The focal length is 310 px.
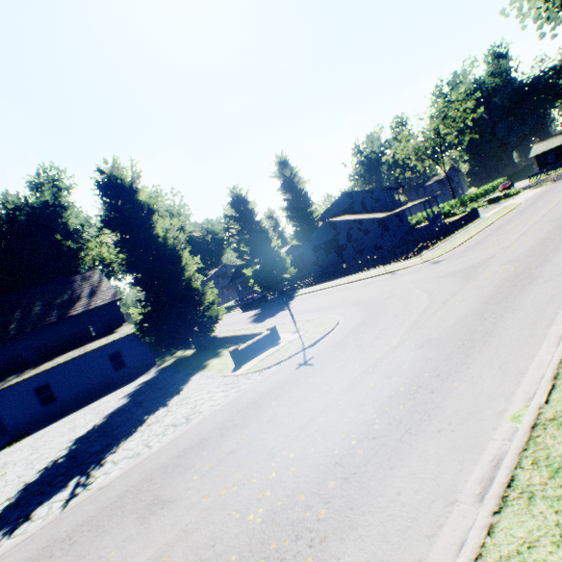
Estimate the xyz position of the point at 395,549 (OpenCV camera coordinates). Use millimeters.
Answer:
(1466, 3450, 3785)

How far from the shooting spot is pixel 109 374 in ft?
82.3

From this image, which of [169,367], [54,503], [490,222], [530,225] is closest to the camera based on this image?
[54,503]

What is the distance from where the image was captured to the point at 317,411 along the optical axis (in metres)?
7.91

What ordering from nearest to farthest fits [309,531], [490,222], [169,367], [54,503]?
[309,531]
[54,503]
[169,367]
[490,222]

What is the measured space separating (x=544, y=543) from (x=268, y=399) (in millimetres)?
7596

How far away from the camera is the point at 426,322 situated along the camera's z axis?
35.3 ft

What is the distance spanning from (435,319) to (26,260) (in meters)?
42.3

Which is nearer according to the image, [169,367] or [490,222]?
[169,367]

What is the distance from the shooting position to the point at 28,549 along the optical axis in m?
7.22

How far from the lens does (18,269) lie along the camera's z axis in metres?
34.8

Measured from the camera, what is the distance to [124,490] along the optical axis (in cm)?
805

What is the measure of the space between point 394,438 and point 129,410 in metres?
14.7

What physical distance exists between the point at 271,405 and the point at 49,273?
39144mm

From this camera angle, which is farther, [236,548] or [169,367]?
[169,367]

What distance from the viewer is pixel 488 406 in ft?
18.2

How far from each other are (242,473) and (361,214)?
4156 centimetres

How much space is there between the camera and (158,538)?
5769 millimetres

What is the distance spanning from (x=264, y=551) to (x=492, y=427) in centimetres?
420

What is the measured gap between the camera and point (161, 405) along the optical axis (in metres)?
14.3

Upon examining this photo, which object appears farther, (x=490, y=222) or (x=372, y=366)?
(x=490, y=222)

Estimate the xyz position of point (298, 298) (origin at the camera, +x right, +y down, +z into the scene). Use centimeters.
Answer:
(186, 187, 3121)

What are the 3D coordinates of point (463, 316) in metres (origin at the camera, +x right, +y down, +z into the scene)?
(6.07, 1.18, 10.02)
